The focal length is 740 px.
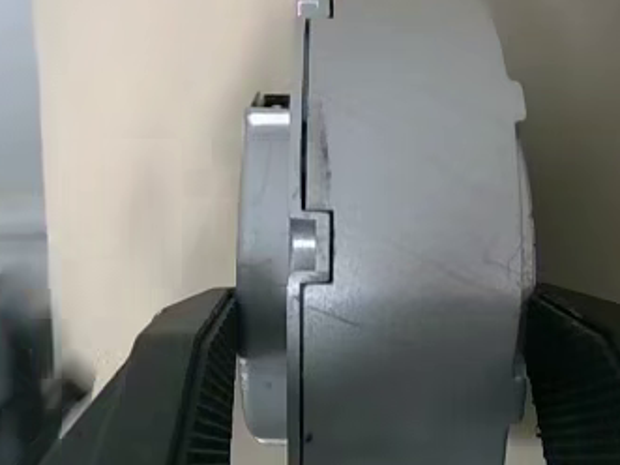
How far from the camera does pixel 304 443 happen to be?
0.290 feet

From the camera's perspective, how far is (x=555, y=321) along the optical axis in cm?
8.5

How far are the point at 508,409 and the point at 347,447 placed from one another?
0.019 meters

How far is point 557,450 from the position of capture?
0.282 feet

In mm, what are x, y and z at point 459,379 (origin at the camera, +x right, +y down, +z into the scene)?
(17, 17, 85)

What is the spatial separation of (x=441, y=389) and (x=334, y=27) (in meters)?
0.048

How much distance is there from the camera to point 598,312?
0.265ft

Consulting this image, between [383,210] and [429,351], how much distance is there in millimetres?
17

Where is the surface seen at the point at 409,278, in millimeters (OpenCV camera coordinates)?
(11, 5, 84)

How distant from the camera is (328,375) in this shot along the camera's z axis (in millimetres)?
85

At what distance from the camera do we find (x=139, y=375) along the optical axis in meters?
0.073

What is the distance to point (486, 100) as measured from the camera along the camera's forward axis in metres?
0.090

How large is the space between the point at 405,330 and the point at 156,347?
0.028 m

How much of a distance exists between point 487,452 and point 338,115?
4.4cm

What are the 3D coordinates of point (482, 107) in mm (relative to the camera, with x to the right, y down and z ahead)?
(21, -15, 90)

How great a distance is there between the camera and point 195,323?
0.272ft

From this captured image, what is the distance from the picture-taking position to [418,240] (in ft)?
0.277
